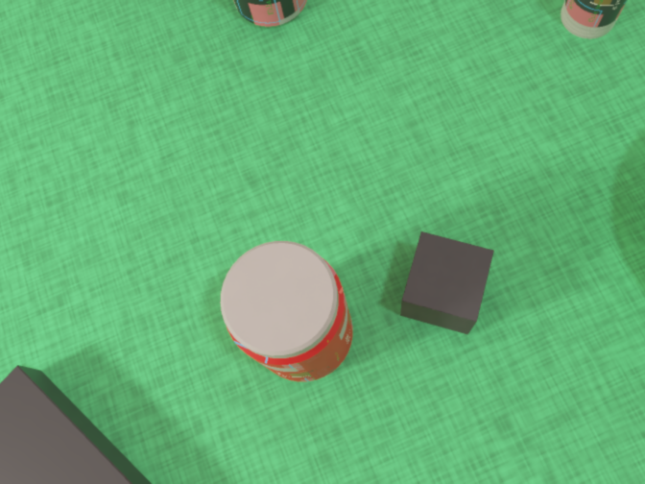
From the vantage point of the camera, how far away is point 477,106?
0.514 metres

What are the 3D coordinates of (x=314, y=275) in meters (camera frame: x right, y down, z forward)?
(-0.004, 0.018, 0.360)

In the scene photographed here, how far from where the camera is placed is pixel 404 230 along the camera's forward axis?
1.600 feet

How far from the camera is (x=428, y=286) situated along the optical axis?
1.384ft

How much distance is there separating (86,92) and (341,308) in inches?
12.74

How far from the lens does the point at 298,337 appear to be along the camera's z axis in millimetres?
350

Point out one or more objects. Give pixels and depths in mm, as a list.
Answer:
- jar (287,310): 355 mm
- block (446,282): 421 mm

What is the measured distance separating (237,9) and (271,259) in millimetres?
285

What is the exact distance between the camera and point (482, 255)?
424mm

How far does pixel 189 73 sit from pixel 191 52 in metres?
0.021

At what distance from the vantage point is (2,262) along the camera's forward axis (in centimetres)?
51.2

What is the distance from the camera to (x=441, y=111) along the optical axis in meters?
0.515

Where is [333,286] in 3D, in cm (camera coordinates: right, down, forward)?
(0.6, 2.5, 35.7)

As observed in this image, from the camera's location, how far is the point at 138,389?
1.544ft

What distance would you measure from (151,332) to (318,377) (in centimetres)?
13.2
